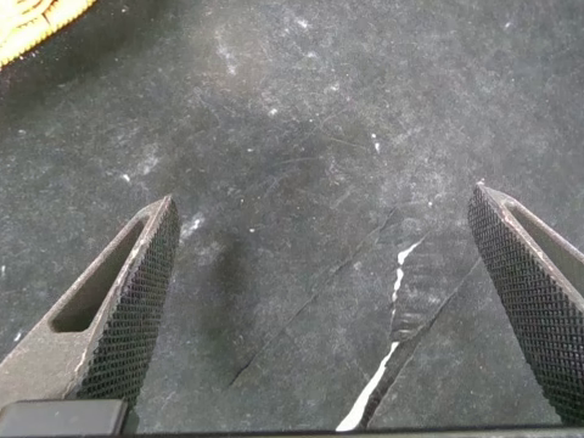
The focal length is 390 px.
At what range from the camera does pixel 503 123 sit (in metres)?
0.232

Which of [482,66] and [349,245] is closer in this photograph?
[349,245]

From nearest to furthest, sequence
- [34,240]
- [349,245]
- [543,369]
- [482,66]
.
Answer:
[543,369] < [34,240] < [349,245] < [482,66]

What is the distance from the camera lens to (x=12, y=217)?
15.6 centimetres

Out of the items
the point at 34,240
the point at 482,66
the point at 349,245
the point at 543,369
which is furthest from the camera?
the point at 482,66

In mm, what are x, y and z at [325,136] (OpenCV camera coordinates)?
(17, -42, 200)

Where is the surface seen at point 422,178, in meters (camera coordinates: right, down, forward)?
(0.070, -0.022, 0.210)

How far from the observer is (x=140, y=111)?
178 mm

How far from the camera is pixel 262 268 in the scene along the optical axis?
0.178 metres

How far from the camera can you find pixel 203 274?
171 mm

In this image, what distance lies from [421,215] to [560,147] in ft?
0.370

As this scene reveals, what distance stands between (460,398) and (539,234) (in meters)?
0.130

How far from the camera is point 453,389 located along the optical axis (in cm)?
19.2

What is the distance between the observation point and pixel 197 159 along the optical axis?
0.180 meters

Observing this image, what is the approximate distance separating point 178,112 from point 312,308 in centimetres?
11.0

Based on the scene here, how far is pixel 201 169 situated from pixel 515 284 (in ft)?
0.436

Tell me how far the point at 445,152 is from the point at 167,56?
0.153 meters

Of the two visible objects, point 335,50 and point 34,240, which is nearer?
point 34,240

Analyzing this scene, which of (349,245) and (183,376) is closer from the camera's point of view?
(183,376)

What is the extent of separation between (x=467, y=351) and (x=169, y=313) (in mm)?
147

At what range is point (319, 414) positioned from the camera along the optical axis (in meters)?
0.172

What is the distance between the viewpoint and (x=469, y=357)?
0.198m

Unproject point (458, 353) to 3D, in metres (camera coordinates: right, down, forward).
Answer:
(0.083, 0.067, 0.197)
